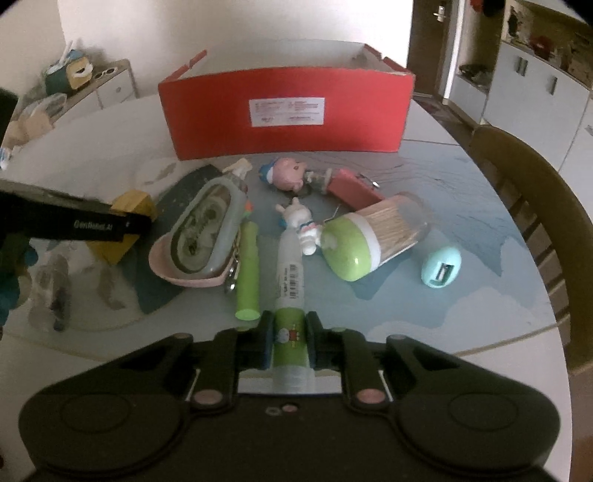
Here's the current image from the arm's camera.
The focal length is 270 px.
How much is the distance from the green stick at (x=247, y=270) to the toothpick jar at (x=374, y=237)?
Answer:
About 3.6 inches.
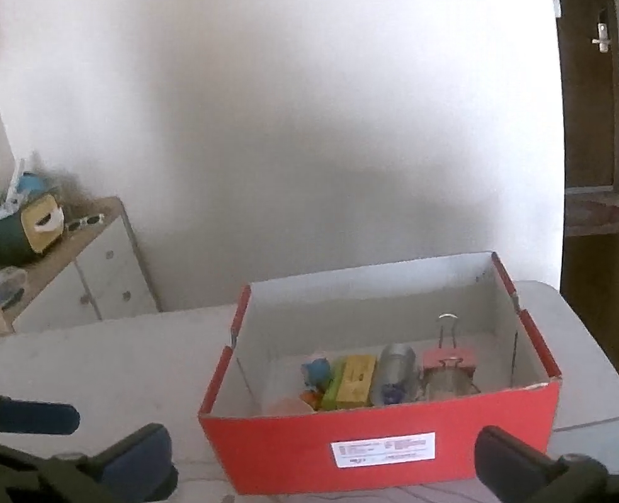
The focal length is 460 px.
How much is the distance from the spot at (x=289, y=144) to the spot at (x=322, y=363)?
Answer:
About 35.4 inches.
